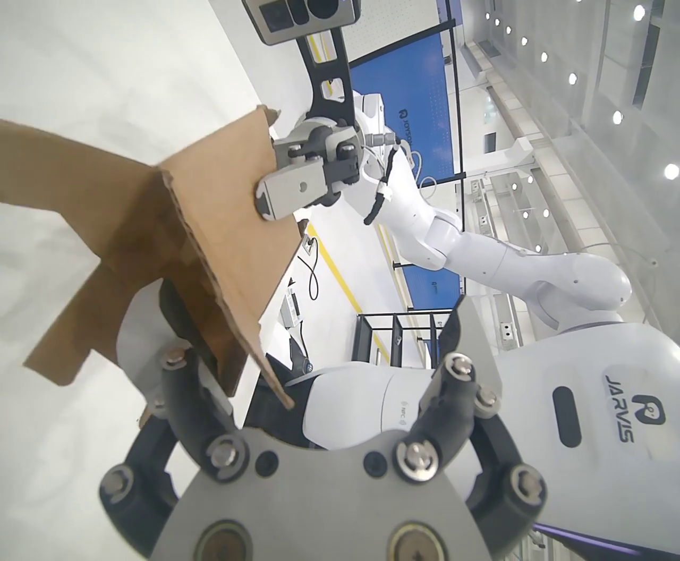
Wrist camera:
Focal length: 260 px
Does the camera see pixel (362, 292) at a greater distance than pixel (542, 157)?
No
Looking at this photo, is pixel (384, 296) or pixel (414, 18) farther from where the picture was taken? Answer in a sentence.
It's pixel (384, 296).
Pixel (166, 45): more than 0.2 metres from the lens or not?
Yes
